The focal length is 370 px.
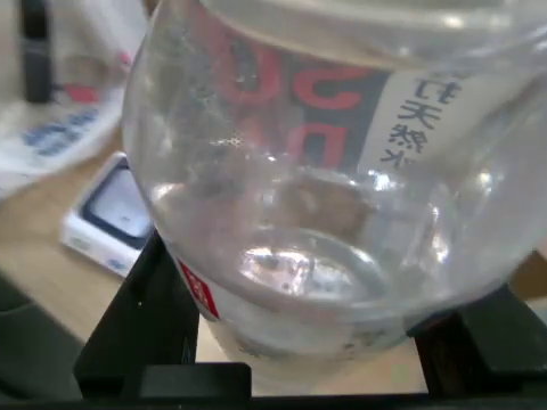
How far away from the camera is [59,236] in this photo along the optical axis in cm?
42.8

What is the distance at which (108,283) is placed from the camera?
1.380 ft

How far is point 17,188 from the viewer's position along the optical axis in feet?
1.359

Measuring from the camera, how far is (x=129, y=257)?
0.406 meters

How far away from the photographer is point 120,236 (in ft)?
1.344

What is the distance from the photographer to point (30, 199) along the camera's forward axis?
0.433 meters

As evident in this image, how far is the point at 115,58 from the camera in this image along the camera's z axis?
510 millimetres

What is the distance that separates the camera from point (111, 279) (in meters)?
0.423

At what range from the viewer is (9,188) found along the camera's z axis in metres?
0.400
